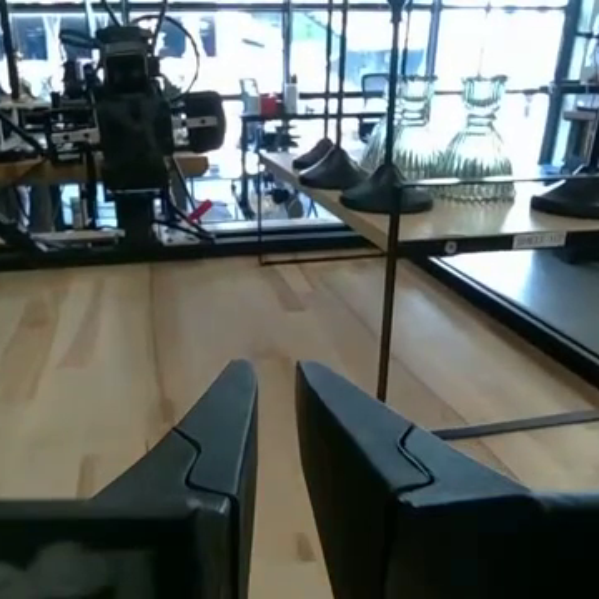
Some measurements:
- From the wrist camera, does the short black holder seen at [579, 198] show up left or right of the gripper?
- Right
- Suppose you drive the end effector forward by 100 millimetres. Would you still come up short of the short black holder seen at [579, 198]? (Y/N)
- Y
